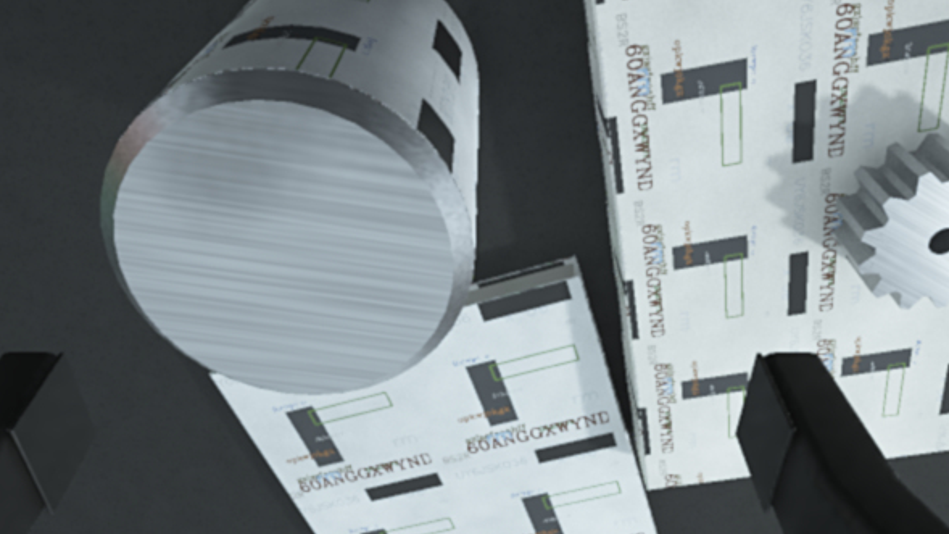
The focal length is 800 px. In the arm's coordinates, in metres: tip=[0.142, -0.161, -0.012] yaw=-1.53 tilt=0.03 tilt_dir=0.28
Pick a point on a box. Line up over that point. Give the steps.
Box: pixel (764, 166)
Where the gripper would land: (430, 254)
Gap right in the image ≈ 0.090 m
Gap up in the image ≈ -0.016 m, ignoring height (the point only appears above the landing spot because of the viewpoint)
Image right, in the arm's axes = (cos(yaw), sin(yaw)) = (cos(-1.53), sin(-1.53)) = (0.041, -0.999)
Image up, in the arm's axes = (-sin(yaw), cos(yaw)) = (0.999, 0.041)
Move = gap right · image right + gap up · image up = 0.090 · (0.041, -0.999) + (-0.016) · (0.999, 0.041) = (-0.012, -0.091) m
Goal = tip + move = (0.142, -0.161) + (-0.012, -0.091) = (0.130, -0.252) m
Length of the move = √((-0.012)² + (-0.091)²) = 0.092 m
Already lined up (within 0.02 m)? 0.092 ≥ 0.02, so no
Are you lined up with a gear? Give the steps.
Gear: pixel (917, 210)
Where the gripper would land: (430, 254)
Gap right in the image ≈ 0.125 m
Gap up in the image ≈ -0.019 m, ignoring height (the point only appears above the landing spot because of the viewpoint)
Image right, in the arm's axes = (cos(yaw), sin(yaw)) = (cos(-1.53), sin(-1.53)) = (0.041, -0.999)
Image up, in the arm's axes = (-sin(yaw), cos(yaw)) = (0.999, 0.041)
Move = gap right · image right + gap up · image up = 0.125 · (0.041, -0.999) + (-0.019) · (0.999, 0.041) = (-0.014, -0.126) m
Goal = tip + move = (0.142, -0.161) + (-0.014, -0.126) = (0.128, -0.287) m
Length of the move = √((-0.014)² + (-0.126)²) = 0.127 m
Lined up (within 0.02 m)? 0.127 ≥ 0.02, so no
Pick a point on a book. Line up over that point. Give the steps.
Book: pixel (479, 483)
Where the gripper would land: (430, 254)
Gap right in the image ≈ 0.008 m
Gap up in the image ≈ -0.163 m
Image right, in the arm's axes = (cos(yaw), sin(yaw)) = (cos(-1.53), sin(-1.53)) = (0.041, -0.999)
Image up, in the arm's axes = (-sin(yaw), cos(yaw)) = (0.999, 0.041)
Move = gap right · image right + gap up · image up = 0.008 · (0.041, -0.999) + (-0.163) · (0.999, 0.041) = (-0.163, -0.015) m
Goal = tip + move = (0.142, -0.161) + (-0.163, -0.015) = (-0.021, -0.176) m
Length of the move = √((-0.163)² + (-0.015)²) = 0.164 m
Already lined up (within 0.02 m)? 0.164 ≥ 0.02, so no
